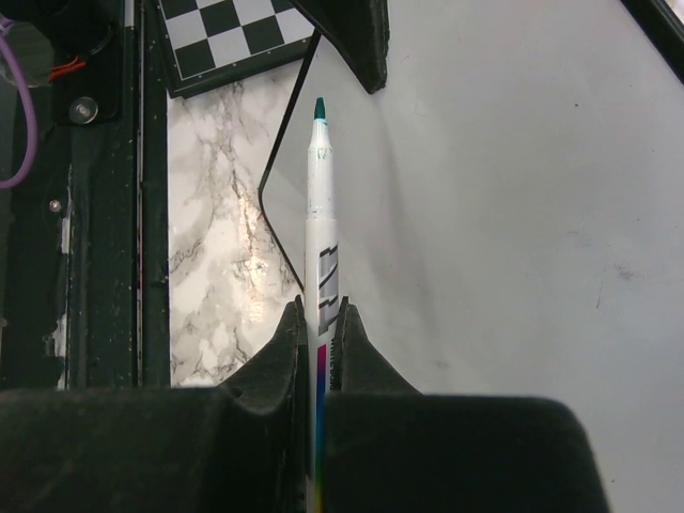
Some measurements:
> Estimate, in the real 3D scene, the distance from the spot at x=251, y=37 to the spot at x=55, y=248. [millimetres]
280 millimetres
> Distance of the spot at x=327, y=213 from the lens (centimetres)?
12.3 centimetres
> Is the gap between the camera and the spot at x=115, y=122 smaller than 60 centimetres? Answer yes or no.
yes
